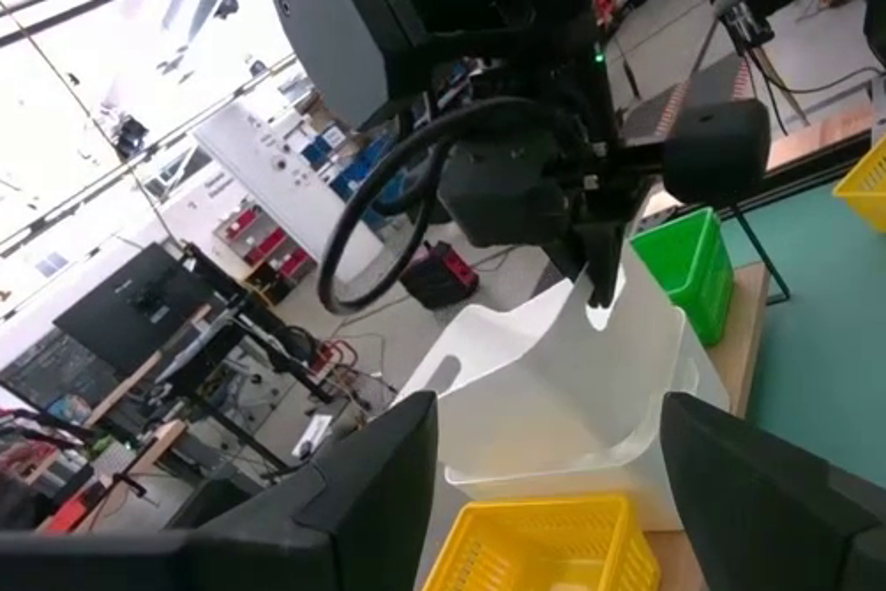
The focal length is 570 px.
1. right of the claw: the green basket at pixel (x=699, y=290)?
Yep
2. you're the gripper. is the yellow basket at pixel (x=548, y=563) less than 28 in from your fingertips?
Yep
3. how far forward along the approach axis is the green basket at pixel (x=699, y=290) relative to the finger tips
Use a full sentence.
Only counting the approach direction, the green basket at pixel (x=699, y=290) is forward of the fingertip plane by 35.6 cm.
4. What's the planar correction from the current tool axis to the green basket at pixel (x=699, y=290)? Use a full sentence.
To center the green basket at pixel (x=699, y=290) on the tool axis, the gripper moves 15.4 cm right and 8.6 cm down.
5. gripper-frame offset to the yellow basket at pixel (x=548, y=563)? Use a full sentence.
The TCP reaches the yellow basket at pixel (x=548, y=563) after a tool-frame translation of 2.8 cm right, 28.5 cm down and 26.3 cm forward.
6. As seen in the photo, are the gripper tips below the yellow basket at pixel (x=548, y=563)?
Nope.
